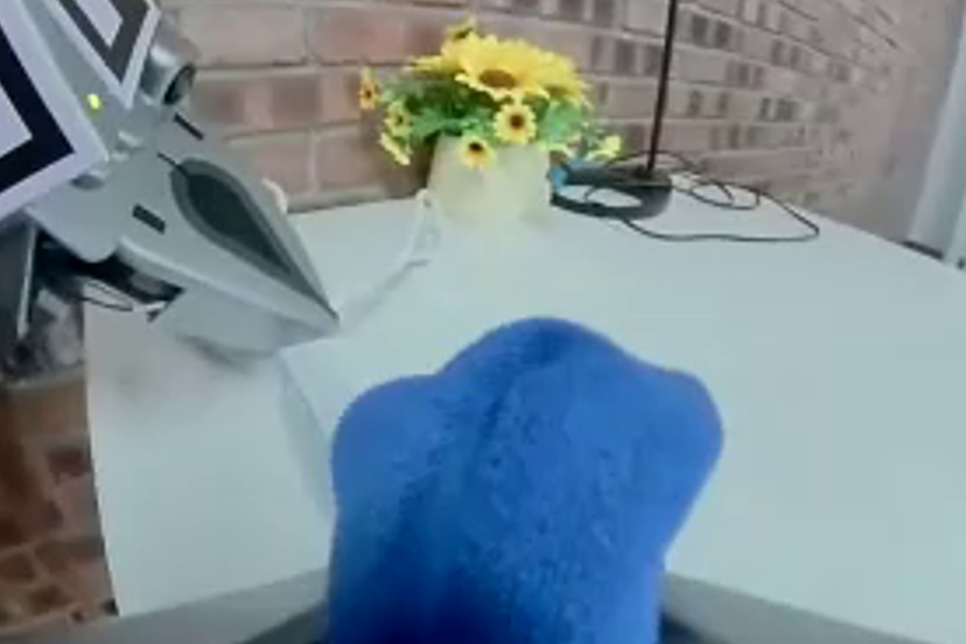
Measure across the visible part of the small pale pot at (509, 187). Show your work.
Real span ≈ 11.5 cm
Edges: (428, 180), (547, 180)
Span in pixels = 547 - 428 = 119 px
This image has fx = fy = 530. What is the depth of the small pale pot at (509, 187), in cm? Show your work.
Distance from the camera = focal length · real span / span in pixels = 530 · 11.5 / 119 = 51.2 cm
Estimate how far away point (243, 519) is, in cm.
18.1
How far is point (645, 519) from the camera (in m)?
0.070
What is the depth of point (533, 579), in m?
0.064
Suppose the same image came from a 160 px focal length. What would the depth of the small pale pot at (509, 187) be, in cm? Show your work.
Distance from the camera = focal length · real span / span in pixels = 160 · 11.5 / 119 = 15.5 cm
